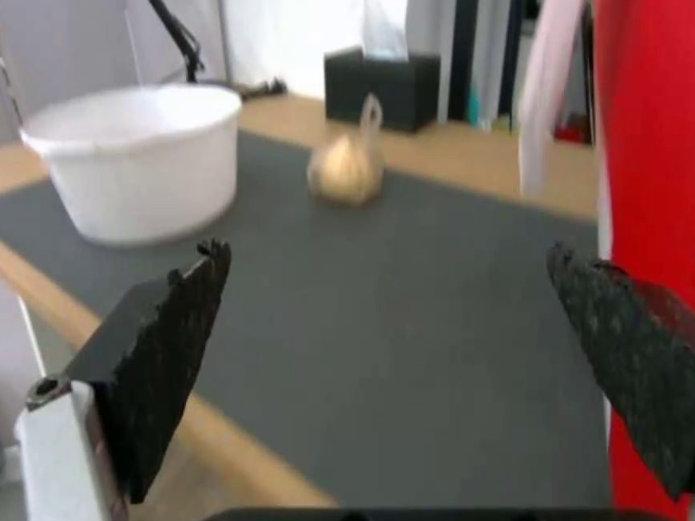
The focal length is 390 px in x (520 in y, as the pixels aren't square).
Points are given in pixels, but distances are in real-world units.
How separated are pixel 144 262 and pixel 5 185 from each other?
0.321 meters

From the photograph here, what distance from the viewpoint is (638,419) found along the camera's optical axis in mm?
87

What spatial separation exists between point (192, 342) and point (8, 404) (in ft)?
4.361

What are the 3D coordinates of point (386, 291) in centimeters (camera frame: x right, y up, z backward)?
(3.8, -2.3, -37.4)

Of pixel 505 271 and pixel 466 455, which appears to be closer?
pixel 466 455

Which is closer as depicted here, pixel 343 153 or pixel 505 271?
pixel 505 271

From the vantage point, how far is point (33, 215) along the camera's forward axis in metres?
0.499

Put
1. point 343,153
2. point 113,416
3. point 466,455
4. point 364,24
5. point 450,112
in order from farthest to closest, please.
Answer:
1. point 450,112
2. point 364,24
3. point 343,153
4. point 466,455
5. point 113,416

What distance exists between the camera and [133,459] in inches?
3.11

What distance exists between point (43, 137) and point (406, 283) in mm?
423

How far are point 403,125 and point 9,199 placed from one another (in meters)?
0.600

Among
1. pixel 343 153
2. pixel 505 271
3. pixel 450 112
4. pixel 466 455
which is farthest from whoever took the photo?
pixel 450 112

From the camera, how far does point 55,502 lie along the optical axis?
58 millimetres

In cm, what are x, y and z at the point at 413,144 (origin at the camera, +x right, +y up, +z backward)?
(11.7, 15.4, -68.2)

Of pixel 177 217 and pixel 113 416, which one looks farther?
pixel 177 217

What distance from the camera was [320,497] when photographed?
23.0cm

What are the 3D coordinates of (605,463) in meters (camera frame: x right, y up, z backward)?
(0.159, -0.094, -0.233)

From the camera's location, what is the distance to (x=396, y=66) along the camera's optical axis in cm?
69.3

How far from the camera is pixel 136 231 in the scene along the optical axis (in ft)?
1.427

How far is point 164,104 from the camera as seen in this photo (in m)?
0.562

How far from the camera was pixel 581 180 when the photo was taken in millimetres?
551

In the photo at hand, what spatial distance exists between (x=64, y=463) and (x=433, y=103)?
0.780m

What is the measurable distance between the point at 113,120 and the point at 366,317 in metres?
0.423
